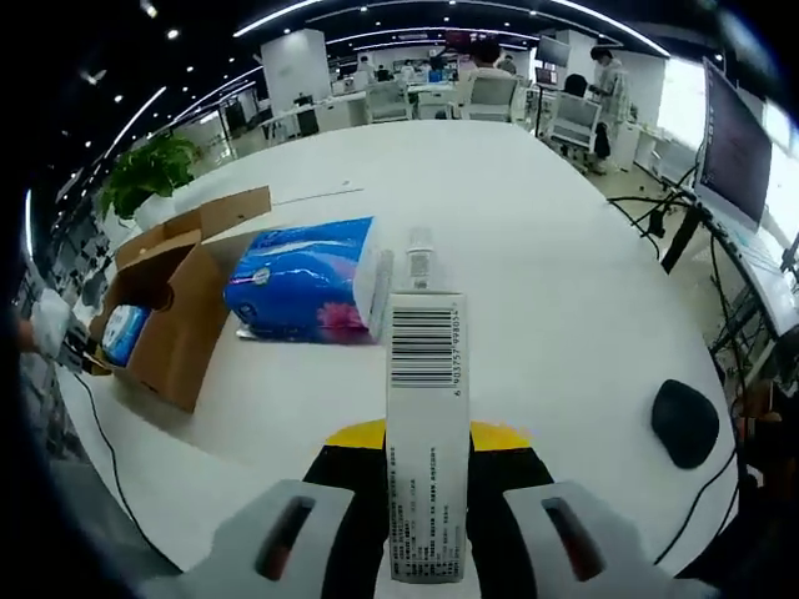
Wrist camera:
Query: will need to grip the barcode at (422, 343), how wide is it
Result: About 21 mm across.
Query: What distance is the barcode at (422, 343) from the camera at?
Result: 87 mm or so.
